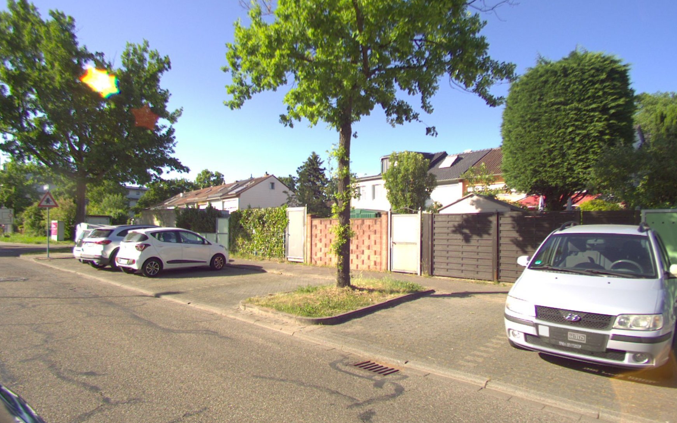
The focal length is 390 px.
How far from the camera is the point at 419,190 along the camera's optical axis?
641 inches

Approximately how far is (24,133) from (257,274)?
1656cm

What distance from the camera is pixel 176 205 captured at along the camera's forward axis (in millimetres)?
73090

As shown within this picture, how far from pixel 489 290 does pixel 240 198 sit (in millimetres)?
41446

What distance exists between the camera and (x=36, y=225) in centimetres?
3686

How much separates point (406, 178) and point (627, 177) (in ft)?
24.9

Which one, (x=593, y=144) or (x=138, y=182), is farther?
(x=138, y=182)

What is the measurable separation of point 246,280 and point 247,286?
1361mm

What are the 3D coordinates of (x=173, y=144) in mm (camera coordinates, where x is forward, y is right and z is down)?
(19877, -8461, -3372)

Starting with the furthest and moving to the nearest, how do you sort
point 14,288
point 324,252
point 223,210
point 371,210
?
1. point 223,210
2. point 371,210
3. point 324,252
4. point 14,288

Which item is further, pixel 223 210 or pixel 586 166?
pixel 223 210

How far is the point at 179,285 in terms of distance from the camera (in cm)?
1191

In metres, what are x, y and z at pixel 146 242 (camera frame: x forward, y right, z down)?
(11.90, -5.95, 0.93)

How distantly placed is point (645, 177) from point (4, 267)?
23.2 meters

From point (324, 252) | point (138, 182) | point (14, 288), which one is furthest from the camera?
point (138, 182)

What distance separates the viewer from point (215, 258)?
13612 mm

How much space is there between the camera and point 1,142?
65.1ft

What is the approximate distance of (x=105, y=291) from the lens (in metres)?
11.0

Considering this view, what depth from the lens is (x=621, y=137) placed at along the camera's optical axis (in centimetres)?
1451

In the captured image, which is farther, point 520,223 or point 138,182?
point 138,182

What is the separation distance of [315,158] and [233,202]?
29971mm

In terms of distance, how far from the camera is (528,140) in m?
15.4

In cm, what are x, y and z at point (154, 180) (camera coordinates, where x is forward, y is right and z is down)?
(2205, -1050, -172)
